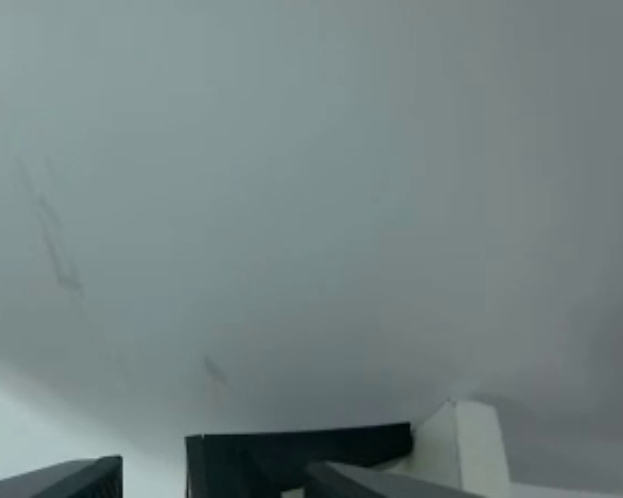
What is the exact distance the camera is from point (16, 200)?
106 millimetres

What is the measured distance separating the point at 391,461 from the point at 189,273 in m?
0.130

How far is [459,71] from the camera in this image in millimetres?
82

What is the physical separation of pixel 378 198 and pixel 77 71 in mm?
99

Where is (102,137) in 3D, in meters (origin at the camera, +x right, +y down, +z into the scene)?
(-0.066, -0.039, 0.092)

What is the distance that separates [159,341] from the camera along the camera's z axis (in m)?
0.147

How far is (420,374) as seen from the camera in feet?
0.470

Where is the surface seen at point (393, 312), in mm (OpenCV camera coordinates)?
(31, 23, 126)

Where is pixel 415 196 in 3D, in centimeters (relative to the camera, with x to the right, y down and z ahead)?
(3.1, -1.5, 10.1)

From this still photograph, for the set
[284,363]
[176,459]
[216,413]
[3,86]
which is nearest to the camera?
[3,86]

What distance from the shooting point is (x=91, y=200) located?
106 millimetres

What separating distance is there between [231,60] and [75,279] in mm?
120

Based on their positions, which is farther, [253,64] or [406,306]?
[406,306]

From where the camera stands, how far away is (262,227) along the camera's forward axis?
0.108 meters

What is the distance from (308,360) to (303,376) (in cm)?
1.2

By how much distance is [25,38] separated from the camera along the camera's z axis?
0.072 m

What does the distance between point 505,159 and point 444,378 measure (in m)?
0.095

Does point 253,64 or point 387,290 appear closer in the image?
point 253,64

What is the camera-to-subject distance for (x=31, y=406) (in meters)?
0.235

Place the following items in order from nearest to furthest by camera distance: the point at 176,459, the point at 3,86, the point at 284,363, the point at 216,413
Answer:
1. the point at 3,86
2. the point at 284,363
3. the point at 216,413
4. the point at 176,459

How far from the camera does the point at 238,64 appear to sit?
0.267 ft

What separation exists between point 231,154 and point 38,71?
0.071m

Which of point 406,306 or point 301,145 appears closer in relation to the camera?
point 301,145
